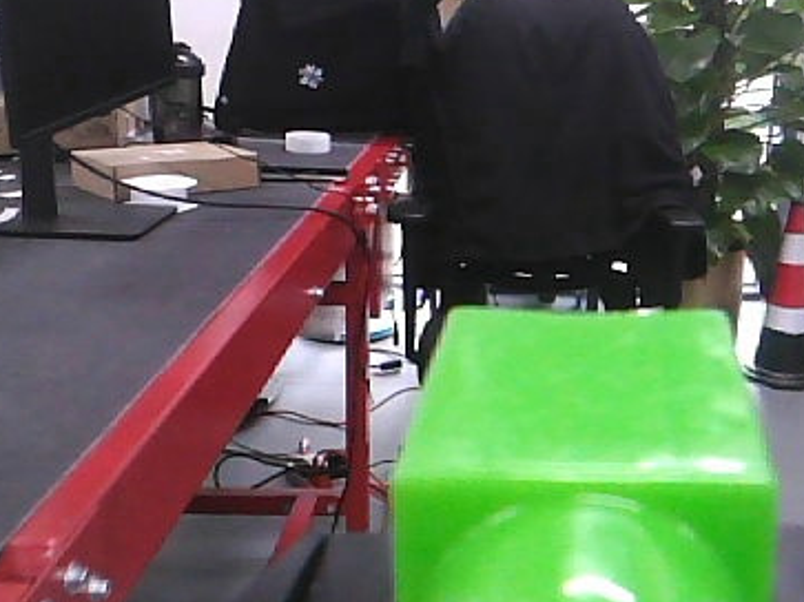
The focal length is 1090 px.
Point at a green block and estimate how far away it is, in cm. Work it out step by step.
Position in the image: (588, 430)
Edge pixels: (394, 588), (773, 591)
Apparent span = √((773 − 394)² + (591 − 588)²) = 379 px
Actual span ≈ 3.1 cm
Depth = focal length × actual span ÷ apparent span = 1090 × 3.1 ÷ 379 = 8.9 cm
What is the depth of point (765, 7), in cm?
294.9
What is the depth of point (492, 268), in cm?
238.9
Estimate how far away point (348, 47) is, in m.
2.252
